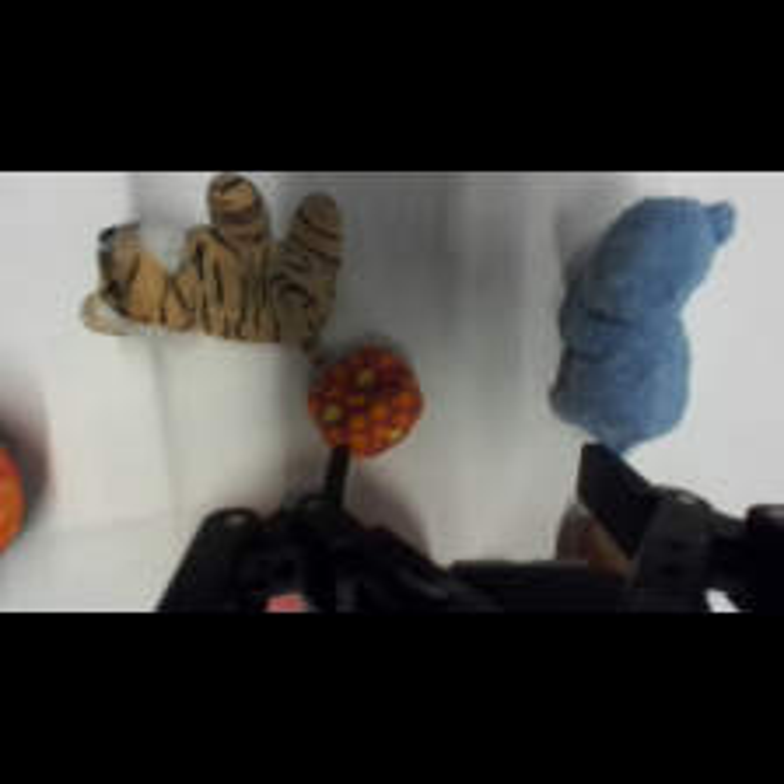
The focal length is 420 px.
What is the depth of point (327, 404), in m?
0.254
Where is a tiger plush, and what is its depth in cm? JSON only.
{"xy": [225, 278], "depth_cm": 20.4}
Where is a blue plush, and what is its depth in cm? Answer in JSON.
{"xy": [628, 362], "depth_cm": 25.9}
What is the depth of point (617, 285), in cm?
22.9
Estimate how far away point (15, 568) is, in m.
0.289
